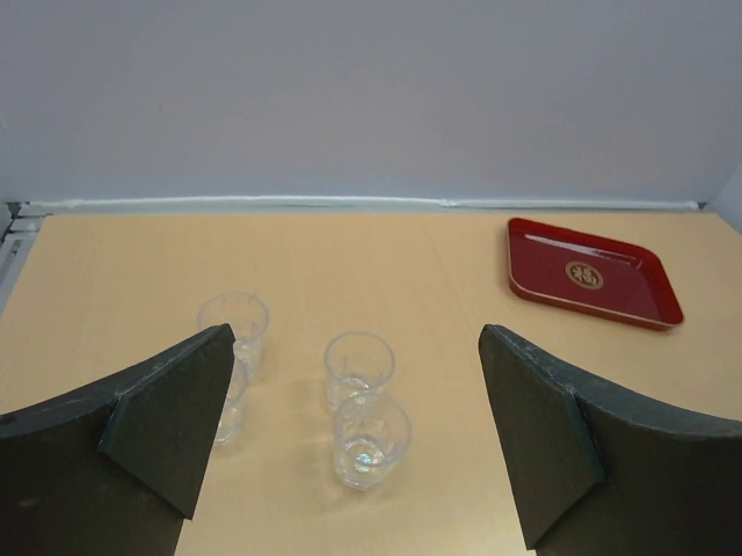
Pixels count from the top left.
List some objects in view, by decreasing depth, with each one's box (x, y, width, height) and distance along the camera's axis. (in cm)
red tray: [507, 218, 177, 112], 65.1 cm
clear plastic cup: [325, 331, 70, 79], 46.3 cm
clear plastic cup: [334, 393, 78, 97], 42.5 cm

